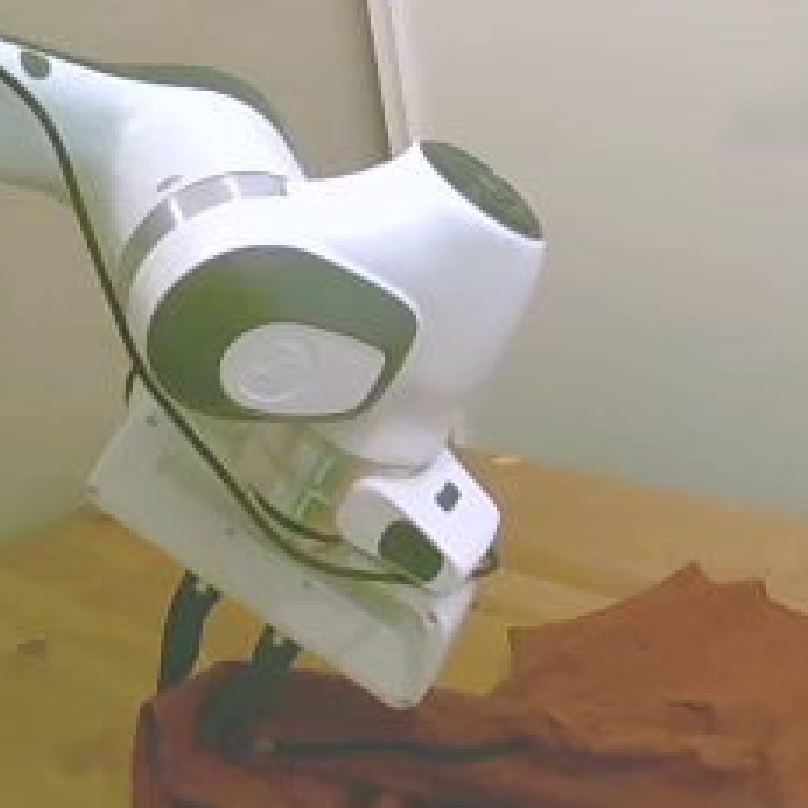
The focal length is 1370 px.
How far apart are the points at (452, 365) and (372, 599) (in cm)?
13.9
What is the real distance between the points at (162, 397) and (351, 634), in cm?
14.8
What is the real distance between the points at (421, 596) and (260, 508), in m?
0.087
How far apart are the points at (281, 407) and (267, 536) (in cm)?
13.7
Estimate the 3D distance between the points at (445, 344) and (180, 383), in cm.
11.6
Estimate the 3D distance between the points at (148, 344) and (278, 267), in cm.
6.1
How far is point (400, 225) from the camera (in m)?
0.563
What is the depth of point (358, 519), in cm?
62.3
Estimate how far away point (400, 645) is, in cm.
65.8
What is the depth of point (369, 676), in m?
0.668
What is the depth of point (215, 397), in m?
0.540
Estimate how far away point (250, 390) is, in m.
0.543
